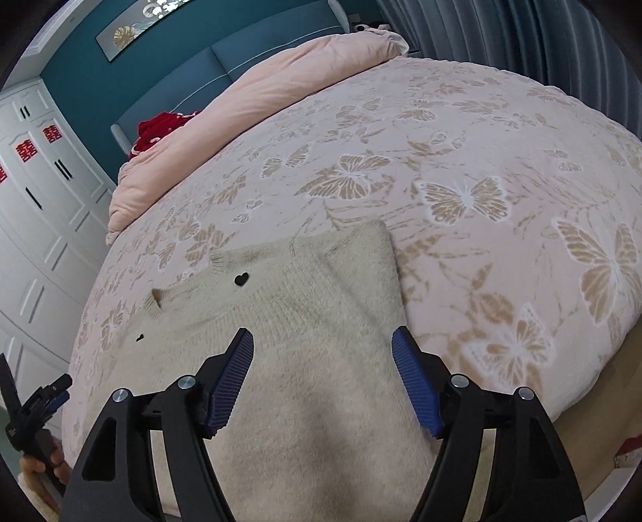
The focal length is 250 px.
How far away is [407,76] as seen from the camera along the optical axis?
0.64m

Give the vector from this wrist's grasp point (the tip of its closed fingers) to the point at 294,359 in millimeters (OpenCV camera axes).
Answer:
(-22, 30, 47)

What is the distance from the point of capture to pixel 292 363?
0.573 ft

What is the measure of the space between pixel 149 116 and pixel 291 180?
1.76m

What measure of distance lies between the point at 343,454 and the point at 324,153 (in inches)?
18.03

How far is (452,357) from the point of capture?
0.15m

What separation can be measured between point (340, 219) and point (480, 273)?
0.17 meters

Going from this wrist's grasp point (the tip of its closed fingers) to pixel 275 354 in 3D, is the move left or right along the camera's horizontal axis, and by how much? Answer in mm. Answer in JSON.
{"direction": "left", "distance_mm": 38}

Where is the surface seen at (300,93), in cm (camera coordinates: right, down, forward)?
(-9.4, -76.7, 87.8)

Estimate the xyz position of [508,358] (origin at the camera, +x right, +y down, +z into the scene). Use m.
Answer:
(0.133, 0.063, 0.133)

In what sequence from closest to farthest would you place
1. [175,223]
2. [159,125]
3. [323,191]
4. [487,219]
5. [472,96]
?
[487,219] → [323,191] → [472,96] → [175,223] → [159,125]

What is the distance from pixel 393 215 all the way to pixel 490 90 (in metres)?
0.54

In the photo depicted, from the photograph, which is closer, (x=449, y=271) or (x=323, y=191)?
(x=449, y=271)

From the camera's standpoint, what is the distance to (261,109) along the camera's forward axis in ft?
2.78

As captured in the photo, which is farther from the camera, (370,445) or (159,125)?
(159,125)

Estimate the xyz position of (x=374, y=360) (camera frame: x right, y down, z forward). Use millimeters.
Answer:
(34, 59, 153)

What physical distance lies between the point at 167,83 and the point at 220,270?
186.7 centimetres

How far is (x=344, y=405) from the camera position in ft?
0.46

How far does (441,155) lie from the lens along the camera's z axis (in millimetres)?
301

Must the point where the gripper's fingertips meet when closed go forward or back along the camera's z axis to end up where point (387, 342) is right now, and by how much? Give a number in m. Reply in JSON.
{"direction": "forward", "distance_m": 0.030}

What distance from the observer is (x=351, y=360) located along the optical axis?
0.16 metres

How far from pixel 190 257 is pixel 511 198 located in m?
0.49

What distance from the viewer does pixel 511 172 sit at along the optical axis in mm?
228

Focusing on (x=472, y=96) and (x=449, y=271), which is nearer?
(x=449, y=271)

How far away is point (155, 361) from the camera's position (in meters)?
0.26

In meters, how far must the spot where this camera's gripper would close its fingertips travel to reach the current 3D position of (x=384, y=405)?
0.06

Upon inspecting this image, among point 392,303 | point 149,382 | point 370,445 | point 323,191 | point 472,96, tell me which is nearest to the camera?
point 370,445
